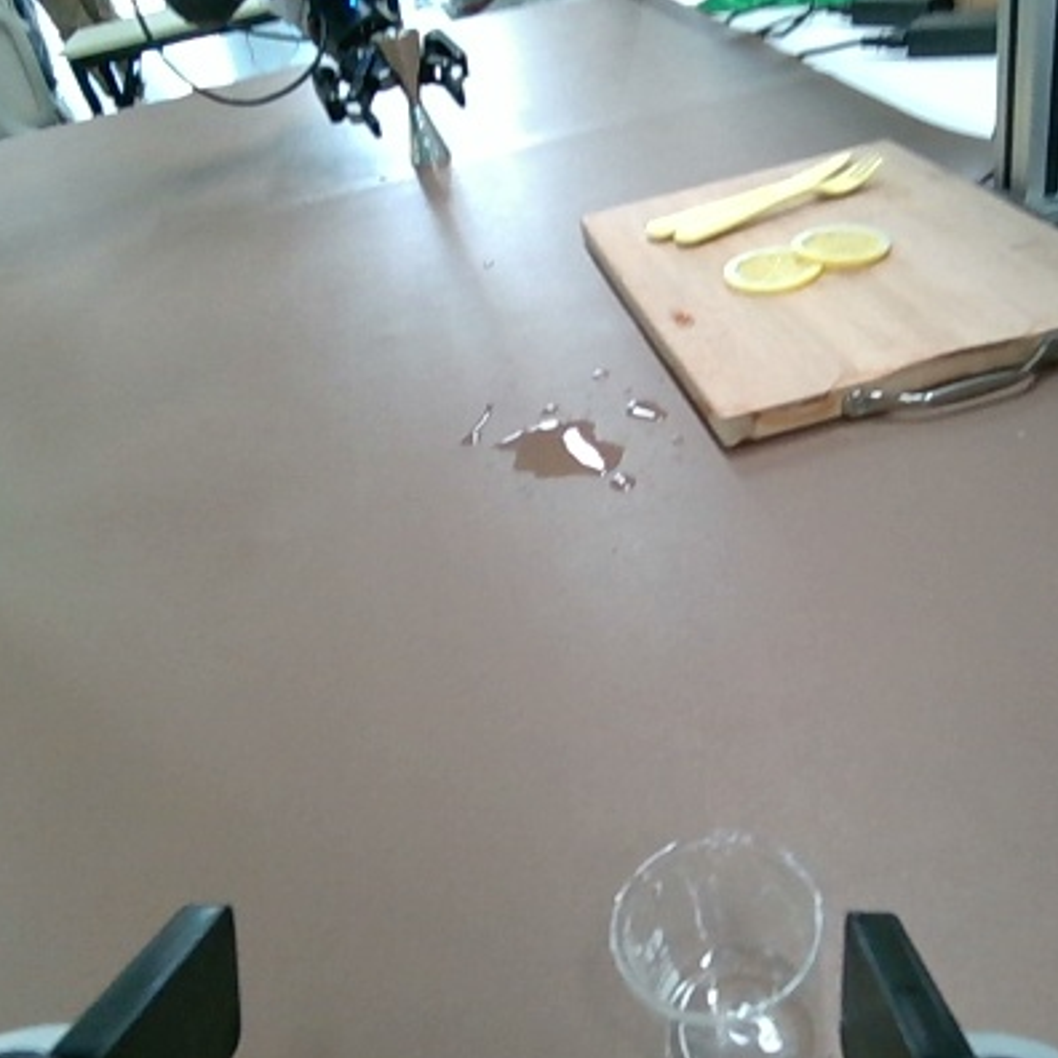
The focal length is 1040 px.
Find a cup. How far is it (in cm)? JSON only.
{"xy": [722, 912], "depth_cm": 29.6}
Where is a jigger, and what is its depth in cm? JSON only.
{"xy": [402, 46], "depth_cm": 94.9}
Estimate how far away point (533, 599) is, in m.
0.43
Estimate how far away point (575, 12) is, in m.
1.56
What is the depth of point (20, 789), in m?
0.40
